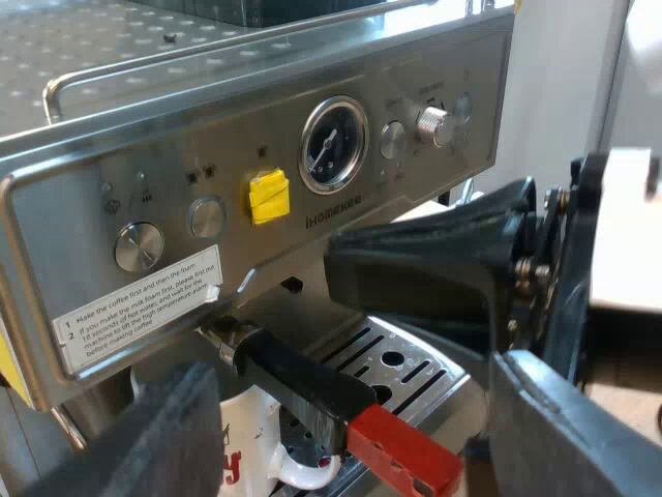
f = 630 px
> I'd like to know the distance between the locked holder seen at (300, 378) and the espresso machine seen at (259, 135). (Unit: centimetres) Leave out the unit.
10.7
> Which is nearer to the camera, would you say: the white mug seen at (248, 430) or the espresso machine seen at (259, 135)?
espresso machine
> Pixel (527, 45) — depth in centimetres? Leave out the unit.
131.3
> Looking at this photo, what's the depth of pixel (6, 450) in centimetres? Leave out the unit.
35.3
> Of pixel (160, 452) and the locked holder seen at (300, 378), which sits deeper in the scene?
locked holder seen at (300, 378)
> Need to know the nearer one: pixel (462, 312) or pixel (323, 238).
pixel (462, 312)
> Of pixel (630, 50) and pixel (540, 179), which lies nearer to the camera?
pixel (630, 50)
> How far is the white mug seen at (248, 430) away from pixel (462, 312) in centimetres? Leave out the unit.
19.4
